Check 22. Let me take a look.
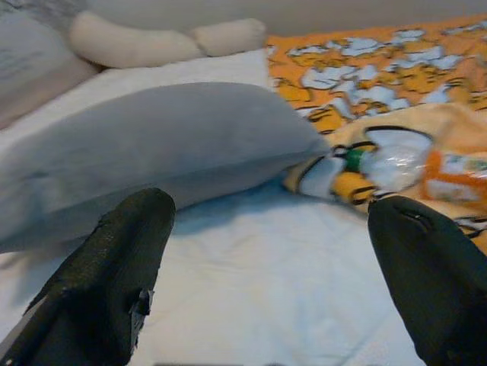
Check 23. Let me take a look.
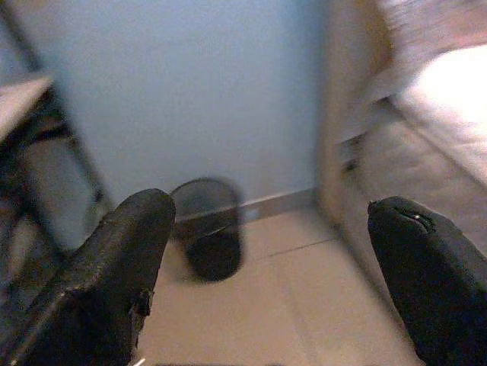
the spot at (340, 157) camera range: 88.3 cm
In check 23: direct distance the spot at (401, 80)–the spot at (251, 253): 66.1 cm
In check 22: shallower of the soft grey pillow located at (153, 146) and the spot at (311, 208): the soft grey pillow located at (153, 146)
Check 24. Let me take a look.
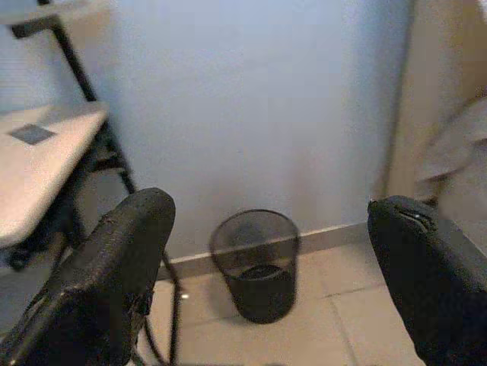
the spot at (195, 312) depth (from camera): 96.5 cm
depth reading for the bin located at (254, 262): 102.5 cm
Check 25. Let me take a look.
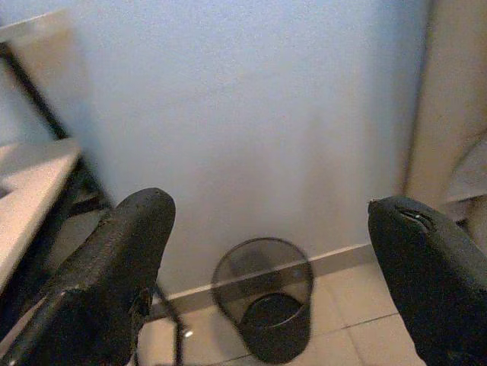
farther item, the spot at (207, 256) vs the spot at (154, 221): the spot at (207, 256)
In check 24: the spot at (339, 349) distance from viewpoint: 81.4 cm
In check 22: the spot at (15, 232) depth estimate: 31.9 cm
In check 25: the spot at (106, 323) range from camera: 6.2 cm
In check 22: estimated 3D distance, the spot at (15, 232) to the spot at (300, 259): 30.2 cm
